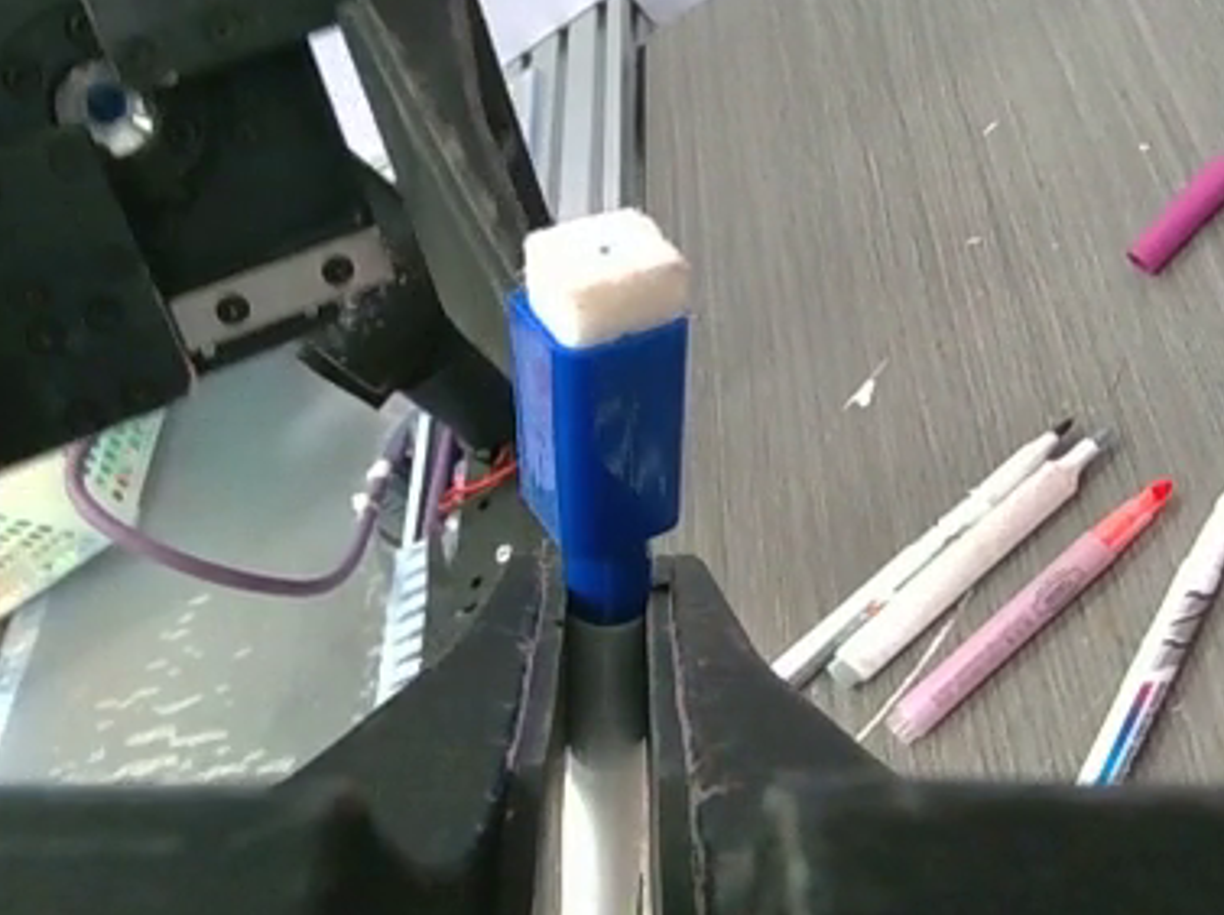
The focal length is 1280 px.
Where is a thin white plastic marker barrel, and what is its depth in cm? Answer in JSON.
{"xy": [959, 569], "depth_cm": 38.5}
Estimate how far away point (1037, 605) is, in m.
0.359
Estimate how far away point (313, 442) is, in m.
0.698
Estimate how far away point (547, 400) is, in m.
0.112
